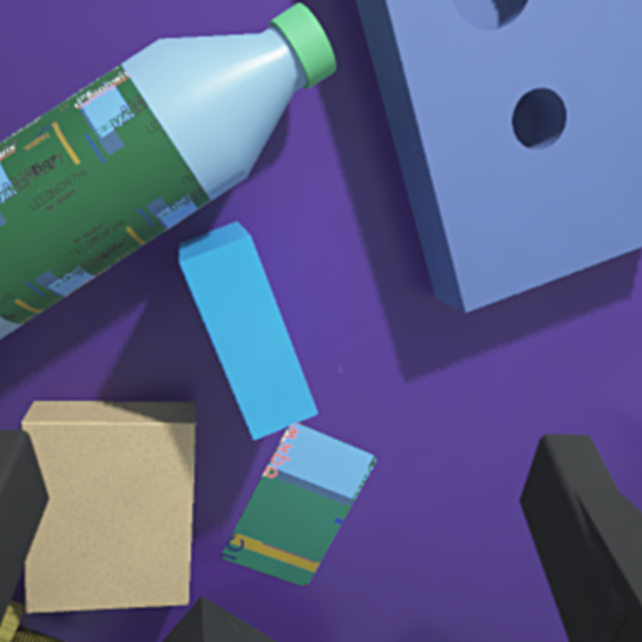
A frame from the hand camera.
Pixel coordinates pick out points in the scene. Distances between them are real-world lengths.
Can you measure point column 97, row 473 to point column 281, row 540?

11.2 centimeters

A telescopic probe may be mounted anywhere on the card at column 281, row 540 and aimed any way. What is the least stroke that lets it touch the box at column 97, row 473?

1.8 centimeters

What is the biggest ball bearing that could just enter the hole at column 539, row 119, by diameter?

2.6 centimeters

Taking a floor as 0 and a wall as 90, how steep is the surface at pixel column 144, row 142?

2 deg

